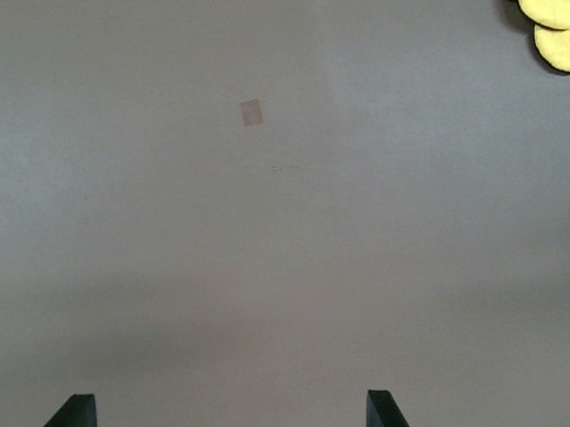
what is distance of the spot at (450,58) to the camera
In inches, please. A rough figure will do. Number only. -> 22
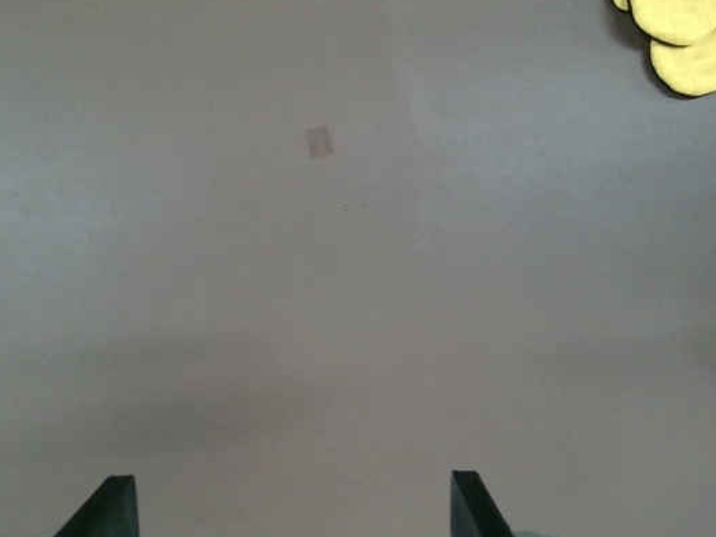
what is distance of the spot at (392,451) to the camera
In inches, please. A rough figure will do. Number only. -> 23
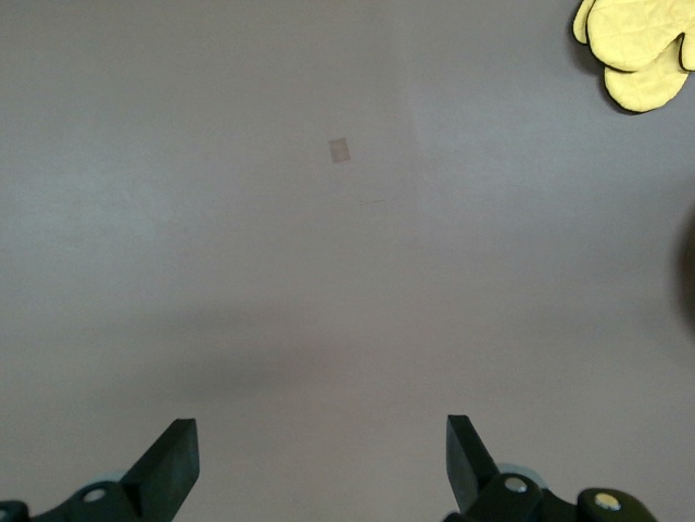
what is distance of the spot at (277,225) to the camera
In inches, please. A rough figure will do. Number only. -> 22
